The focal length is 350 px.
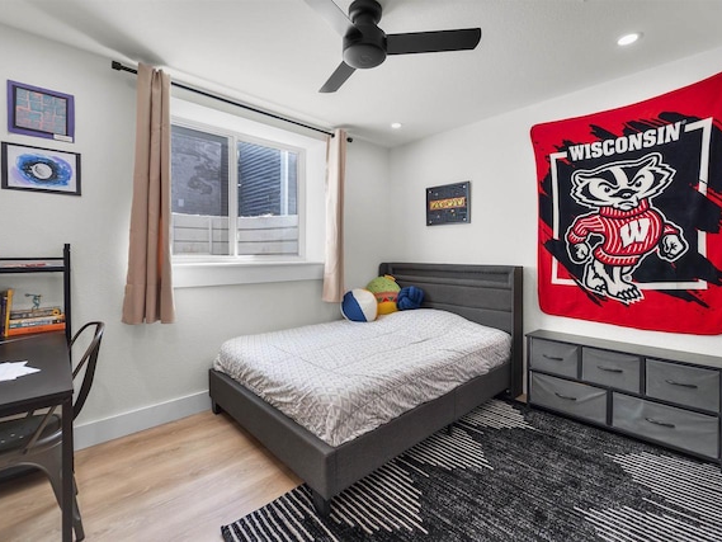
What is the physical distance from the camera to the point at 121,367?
90.8 inches

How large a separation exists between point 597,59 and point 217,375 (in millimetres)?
3382

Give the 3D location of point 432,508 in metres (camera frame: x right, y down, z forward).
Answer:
(0.34, 1.15, 1.69)

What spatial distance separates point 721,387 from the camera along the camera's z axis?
6.45 feet

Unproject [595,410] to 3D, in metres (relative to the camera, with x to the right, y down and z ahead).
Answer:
(1.61, 0.96, 2.42)

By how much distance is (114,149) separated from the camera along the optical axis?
2.25 metres

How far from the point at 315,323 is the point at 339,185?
54.3 inches

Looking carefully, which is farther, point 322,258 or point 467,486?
point 322,258

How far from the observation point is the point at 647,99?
2.43 meters

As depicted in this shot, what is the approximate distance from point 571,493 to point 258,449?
1.77m

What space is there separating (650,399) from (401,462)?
5.26ft

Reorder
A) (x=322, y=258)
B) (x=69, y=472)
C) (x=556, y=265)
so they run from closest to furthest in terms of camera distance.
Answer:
1. (x=69, y=472)
2. (x=556, y=265)
3. (x=322, y=258)

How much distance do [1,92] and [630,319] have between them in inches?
166

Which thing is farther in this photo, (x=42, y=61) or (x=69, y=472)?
(x=42, y=61)

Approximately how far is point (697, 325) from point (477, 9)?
7.70 ft

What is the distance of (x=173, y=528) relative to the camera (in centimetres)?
154

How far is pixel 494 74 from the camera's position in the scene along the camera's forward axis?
96.7 inches

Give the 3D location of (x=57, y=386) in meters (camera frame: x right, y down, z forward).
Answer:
(-1.04, 0.39, 1.15)

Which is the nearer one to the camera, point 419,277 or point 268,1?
point 268,1

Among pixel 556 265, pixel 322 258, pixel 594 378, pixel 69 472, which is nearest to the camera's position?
pixel 69 472

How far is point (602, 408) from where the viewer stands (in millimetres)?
2391

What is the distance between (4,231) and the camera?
1906mm

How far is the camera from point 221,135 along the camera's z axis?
9.90 ft
